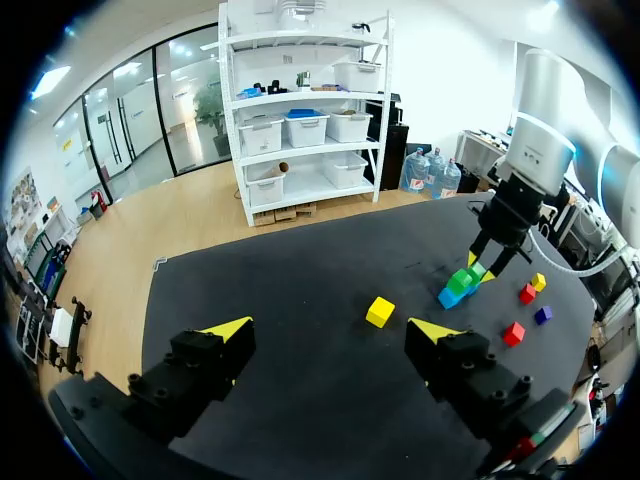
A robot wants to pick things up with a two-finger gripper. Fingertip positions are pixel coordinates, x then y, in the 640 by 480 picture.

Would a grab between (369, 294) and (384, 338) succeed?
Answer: Yes

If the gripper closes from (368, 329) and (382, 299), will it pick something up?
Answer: Yes

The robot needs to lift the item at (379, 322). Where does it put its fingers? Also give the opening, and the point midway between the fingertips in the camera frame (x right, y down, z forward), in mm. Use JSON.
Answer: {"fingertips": [[364, 307], [393, 323]], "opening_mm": 52, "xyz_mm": [76, 108, 304]}

